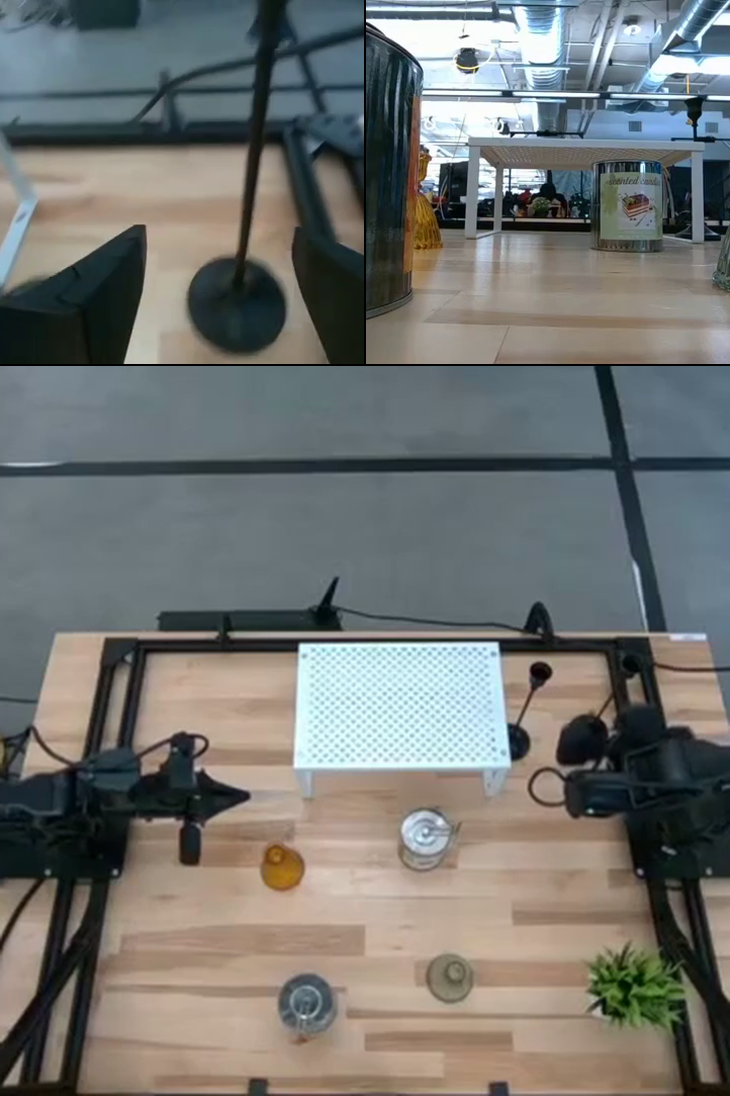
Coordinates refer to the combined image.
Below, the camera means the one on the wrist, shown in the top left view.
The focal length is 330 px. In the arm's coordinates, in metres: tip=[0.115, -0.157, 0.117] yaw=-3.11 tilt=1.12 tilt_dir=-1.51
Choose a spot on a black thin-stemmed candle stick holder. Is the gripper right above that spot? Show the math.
Black thin-stemmed candle stick holder: pixel (237, 297)
Going straight down, the gripper lands at: (218, 362)
Error right in the image ≈ 0.015 m
Error up in the image ≈ 0.040 m
Image right, in the arm's axes = (cos(yaw), sin(yaw)) = (cos(-3.11), sin(-3.11)) = (-1.000, -0.032)
Image up, in the arm's axes = (-sin(yaw), cos(yaw)) = (0.032, -1.000)
Move = error right × image right + error up × image up = 0.015 × (-1.000, -0.032) + 0.040 × (0.032, -1.000) = (-0.014, -0.040) m
New position = tip + move = (0.115, -0.157) + (-0.014, -0.040) = (0.101, -0.197) m
Length of the move = √((-0.014)² + (-0.040)²) = 0.042 m
Lined up (within 0.02 m)? 0.042 ≥ 0.02, so no
